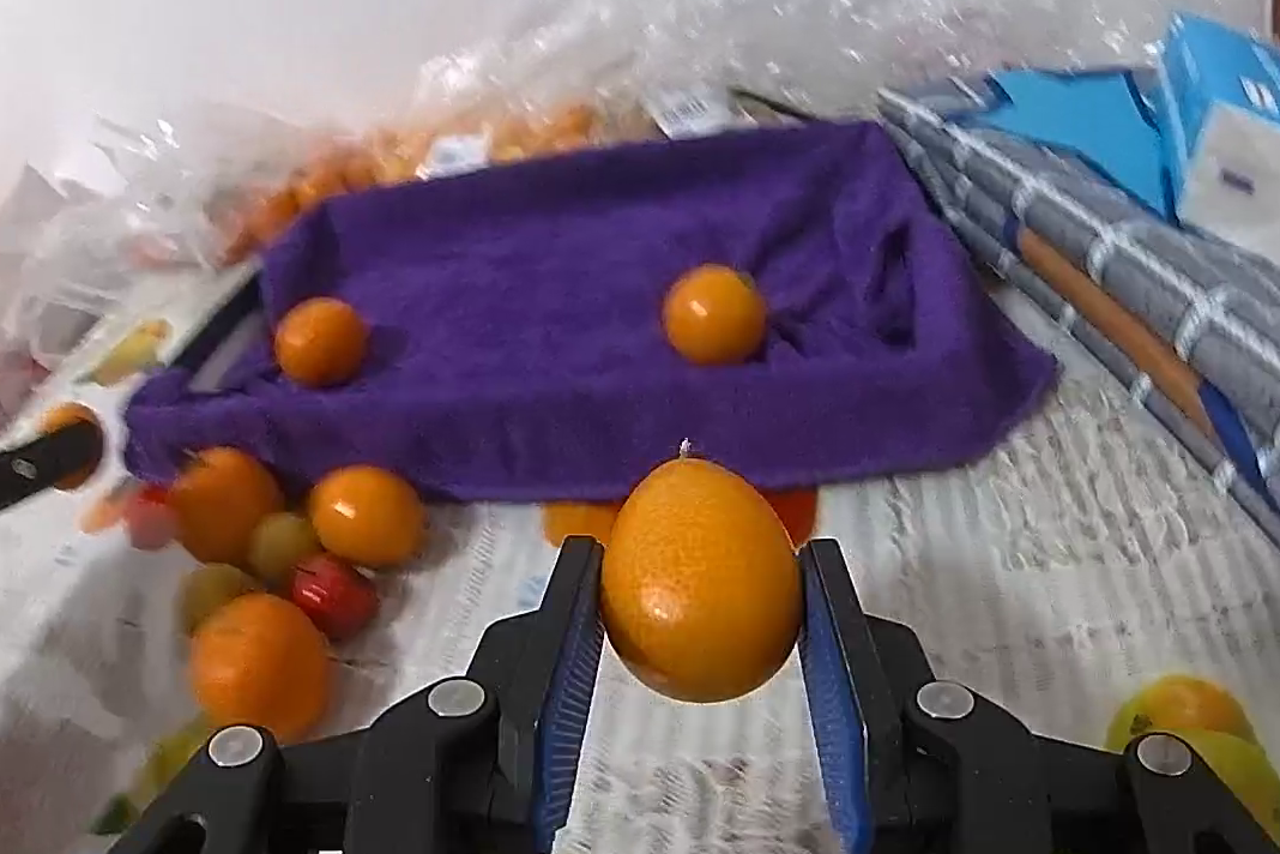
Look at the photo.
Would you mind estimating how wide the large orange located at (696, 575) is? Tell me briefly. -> The true width of the large orange located at (696, 575) is 0.029 metres.
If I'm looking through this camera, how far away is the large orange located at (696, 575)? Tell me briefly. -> From the lens, the large orange located at (696, 575) is about 0.099 metres away.
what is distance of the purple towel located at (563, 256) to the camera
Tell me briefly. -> From the viewpoint of this photo, the purple towel located at (563, 256) is 0.350 metres away.
